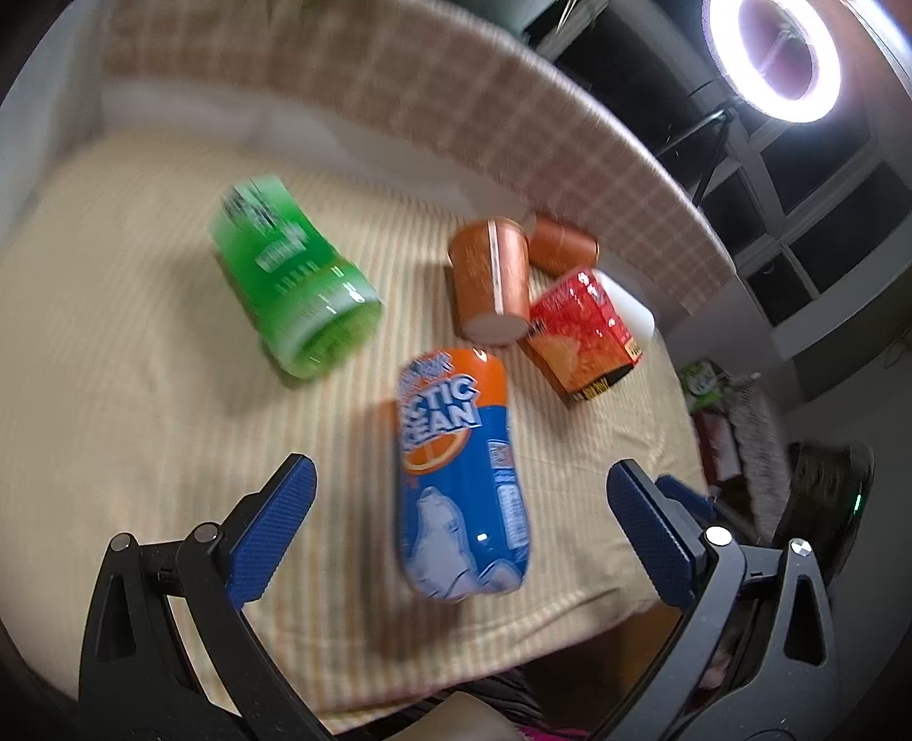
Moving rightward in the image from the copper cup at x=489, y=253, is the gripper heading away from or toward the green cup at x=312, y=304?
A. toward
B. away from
B. away from
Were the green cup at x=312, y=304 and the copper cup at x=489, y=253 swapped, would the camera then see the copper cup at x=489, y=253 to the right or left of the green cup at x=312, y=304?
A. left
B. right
A. left
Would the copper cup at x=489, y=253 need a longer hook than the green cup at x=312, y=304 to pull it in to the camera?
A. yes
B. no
A. yes
